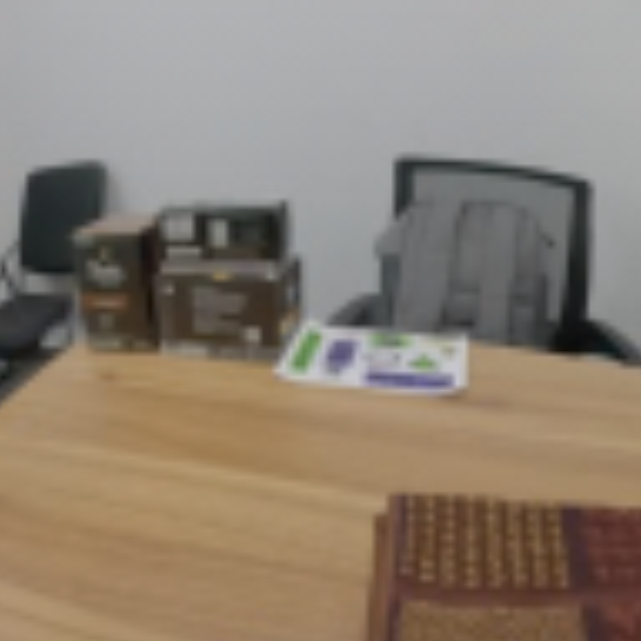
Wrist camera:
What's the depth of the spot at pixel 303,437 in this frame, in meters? 0.499 meters
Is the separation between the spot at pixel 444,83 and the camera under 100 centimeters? no
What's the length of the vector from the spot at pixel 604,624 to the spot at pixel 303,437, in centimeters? 29.4 centimeters
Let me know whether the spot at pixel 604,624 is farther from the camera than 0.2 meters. yes
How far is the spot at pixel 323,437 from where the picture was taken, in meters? 0.498 meters
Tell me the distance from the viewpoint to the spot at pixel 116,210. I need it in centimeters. 191.9 centimeters
